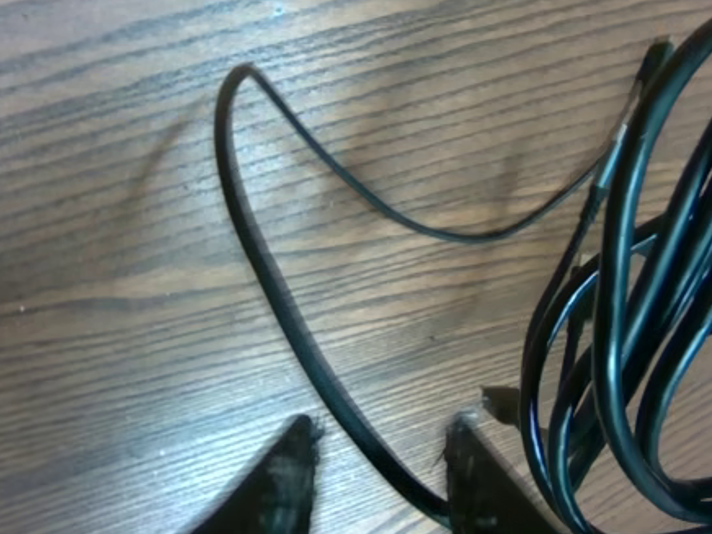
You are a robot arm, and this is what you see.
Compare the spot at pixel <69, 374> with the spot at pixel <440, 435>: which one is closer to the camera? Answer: The spot at pixel <69, 374>
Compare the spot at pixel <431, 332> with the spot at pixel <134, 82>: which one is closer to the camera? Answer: The spot at pixel <134, 82>
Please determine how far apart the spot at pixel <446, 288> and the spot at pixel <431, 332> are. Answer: 2.5 cm
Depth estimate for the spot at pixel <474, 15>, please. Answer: 26.0 cm
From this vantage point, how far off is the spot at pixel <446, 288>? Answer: 28.4 cm
